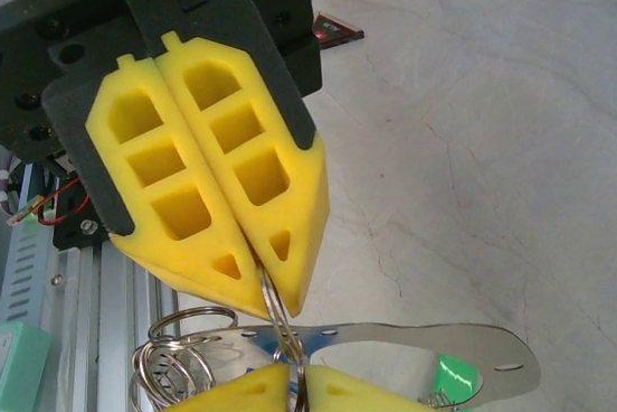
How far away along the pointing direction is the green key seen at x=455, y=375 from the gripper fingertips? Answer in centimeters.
12.3 centimeters
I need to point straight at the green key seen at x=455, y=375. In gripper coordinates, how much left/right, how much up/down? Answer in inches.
3.7 inches to the right, 4.8 inches down
